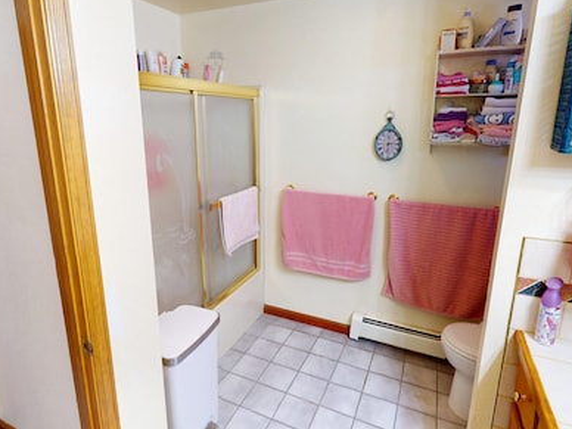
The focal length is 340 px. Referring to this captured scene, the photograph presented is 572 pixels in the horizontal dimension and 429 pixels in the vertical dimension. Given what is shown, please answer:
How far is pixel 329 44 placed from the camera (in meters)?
2.17

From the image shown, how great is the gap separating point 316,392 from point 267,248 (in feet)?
3.50

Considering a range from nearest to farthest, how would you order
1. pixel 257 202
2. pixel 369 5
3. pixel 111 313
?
pixel 111 313
pixel 369 5
pixel 257 202

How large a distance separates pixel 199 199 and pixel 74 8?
1.26 m

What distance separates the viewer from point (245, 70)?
7.88 feet

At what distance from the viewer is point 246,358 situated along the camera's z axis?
233cm

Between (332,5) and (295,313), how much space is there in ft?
7.26

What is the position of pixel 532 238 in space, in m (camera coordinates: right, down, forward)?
(0.82, 0.07, 1.19)

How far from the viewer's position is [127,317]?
1111mm

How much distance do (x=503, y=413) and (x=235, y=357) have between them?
4.99 ft

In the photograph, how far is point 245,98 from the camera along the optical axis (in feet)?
7.39

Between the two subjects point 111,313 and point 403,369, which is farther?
point 403,369

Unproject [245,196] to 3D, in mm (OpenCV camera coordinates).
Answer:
(-283, -126, 2311)

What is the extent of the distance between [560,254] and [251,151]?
1.79m

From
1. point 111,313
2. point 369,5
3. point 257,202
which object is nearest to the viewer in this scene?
point 111,313

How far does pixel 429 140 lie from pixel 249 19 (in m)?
1.44

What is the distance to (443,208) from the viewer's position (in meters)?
2.10

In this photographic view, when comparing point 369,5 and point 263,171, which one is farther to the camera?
point 263,171

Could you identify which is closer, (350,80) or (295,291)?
(350,80)

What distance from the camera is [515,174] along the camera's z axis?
116cm

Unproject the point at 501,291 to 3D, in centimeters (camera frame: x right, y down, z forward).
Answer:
(77, 27, 128)

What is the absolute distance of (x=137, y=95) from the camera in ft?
3.32

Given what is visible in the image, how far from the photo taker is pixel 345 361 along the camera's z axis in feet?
7.66
